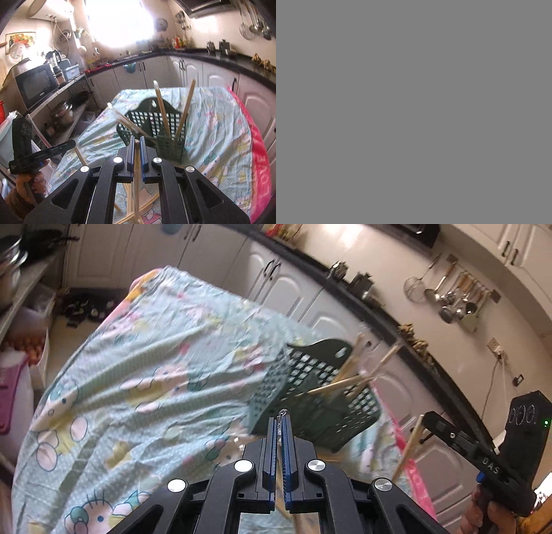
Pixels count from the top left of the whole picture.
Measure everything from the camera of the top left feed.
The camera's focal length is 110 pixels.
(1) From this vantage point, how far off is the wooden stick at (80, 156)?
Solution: 20.6 cm.
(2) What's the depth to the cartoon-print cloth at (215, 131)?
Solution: 29.1 cm.
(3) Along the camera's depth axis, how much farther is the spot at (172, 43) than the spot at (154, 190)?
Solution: 134.3 cm.
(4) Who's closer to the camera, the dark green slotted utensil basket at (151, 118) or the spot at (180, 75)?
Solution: The dark green slotted utensil basket at (151, 118).
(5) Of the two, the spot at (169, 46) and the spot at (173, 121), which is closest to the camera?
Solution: The spot at (173, 121).
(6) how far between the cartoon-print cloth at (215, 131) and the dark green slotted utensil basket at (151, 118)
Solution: 23.7 cm.
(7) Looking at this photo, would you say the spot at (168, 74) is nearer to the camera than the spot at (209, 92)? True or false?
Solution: False.
